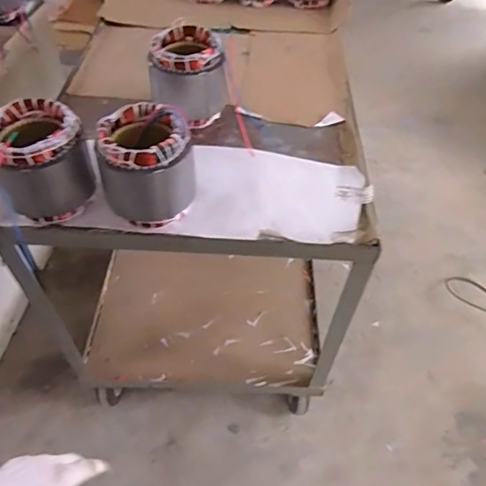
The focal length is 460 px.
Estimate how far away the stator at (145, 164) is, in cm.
76.6
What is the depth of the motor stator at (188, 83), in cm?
96.6
